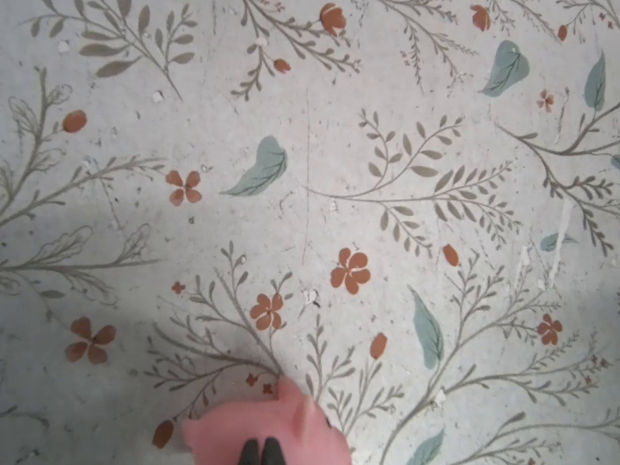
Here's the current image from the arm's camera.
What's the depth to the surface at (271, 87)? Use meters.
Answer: 0.139 m
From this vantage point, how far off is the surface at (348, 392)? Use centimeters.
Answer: 13.8 cm
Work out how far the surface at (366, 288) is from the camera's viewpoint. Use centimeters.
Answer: 14.6 cm
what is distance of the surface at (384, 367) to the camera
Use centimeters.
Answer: 14.6 cm
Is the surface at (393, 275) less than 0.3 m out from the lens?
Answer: yes
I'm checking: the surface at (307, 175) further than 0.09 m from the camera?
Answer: yes
